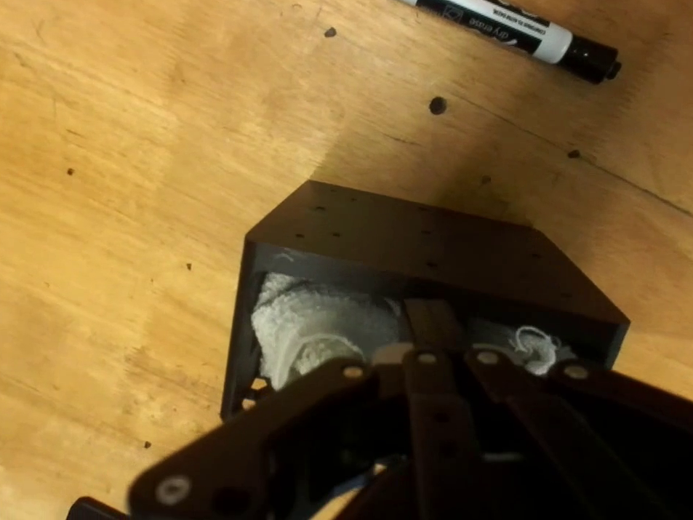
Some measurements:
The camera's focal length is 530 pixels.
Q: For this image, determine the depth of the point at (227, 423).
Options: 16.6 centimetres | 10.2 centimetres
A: 10.2 centimetres
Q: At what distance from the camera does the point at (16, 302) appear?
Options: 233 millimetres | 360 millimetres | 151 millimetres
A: 360 millimetres
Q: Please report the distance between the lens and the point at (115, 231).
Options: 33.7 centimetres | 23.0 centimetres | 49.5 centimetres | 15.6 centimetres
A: 33.7 centimetres
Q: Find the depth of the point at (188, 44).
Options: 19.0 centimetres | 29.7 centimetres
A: 29.7 centimetres
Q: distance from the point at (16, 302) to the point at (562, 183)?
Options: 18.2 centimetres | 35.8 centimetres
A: 35.8 centimetres
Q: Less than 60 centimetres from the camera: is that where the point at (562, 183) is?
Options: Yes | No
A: Yes
